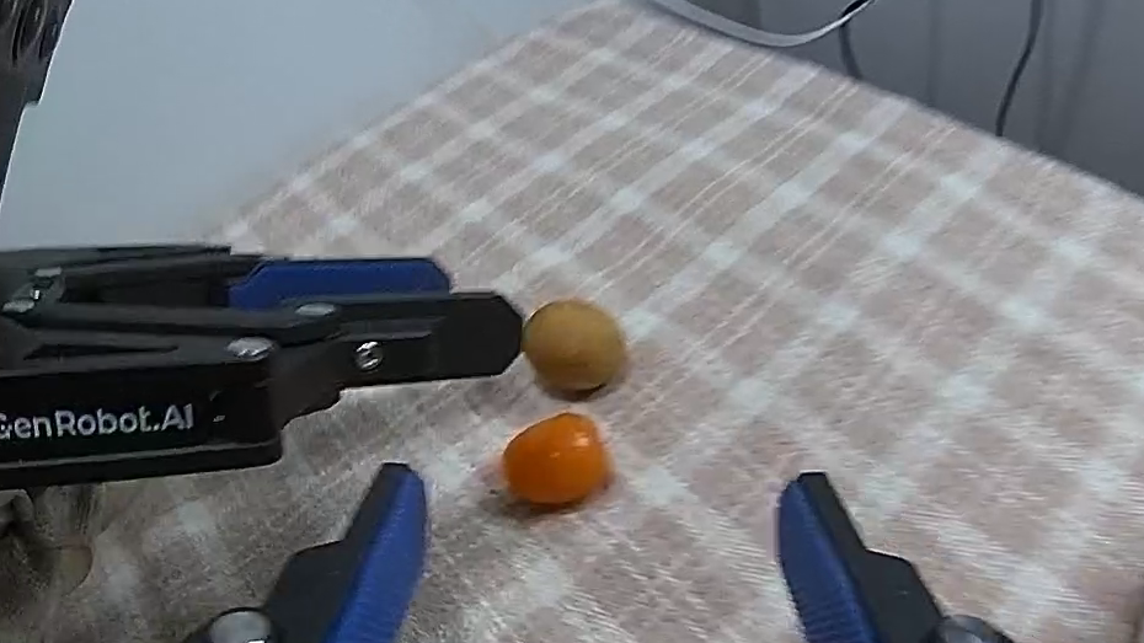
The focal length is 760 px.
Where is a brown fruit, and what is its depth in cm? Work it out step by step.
Position in the image: (572, 339)
Edge pixels: (552, 302), (596, 389)
Apparent span = sqrt((596 - 552)^2 + (389 - 302)^2) = 97 px
Actual span: about 2.9 cm
Distance from the camera = focal length * actual span / apparent span = 760 * 2.9 / 97 = 22.7 cm
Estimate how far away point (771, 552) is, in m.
0.179
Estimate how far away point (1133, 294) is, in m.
0.203
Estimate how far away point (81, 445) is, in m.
0.092
